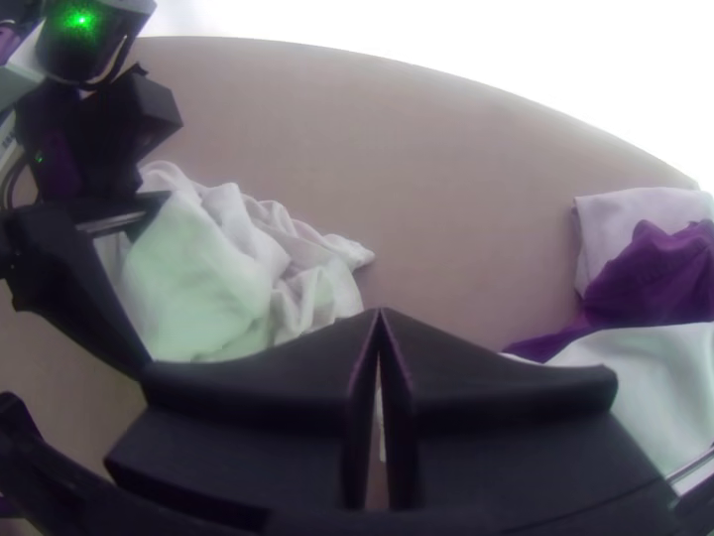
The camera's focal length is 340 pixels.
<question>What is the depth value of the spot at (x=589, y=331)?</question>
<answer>Approx. 13.8 cm</answer>
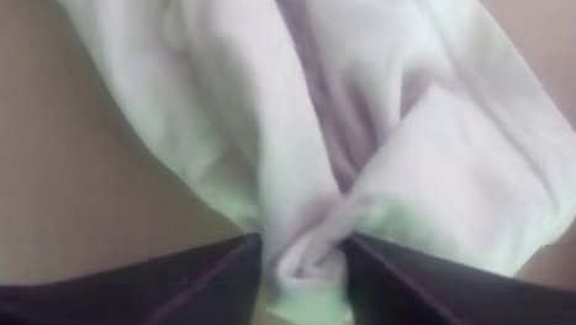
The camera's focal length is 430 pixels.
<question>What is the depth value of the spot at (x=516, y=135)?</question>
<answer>Approx. 12.6 cm</answer>
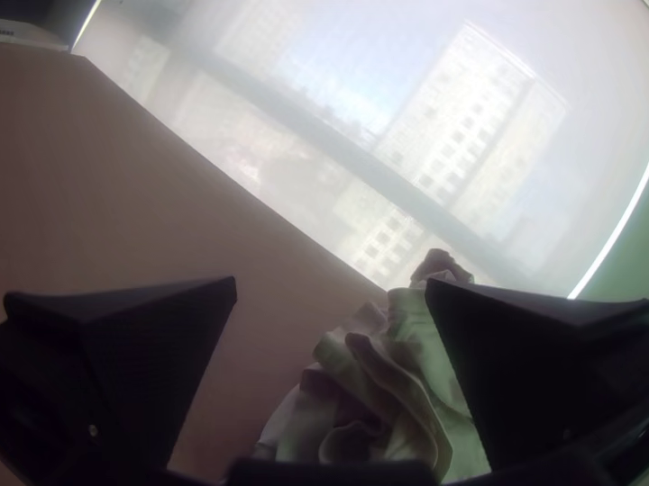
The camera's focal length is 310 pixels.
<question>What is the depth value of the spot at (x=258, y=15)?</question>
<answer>Approx. 60.4 cm</answer>
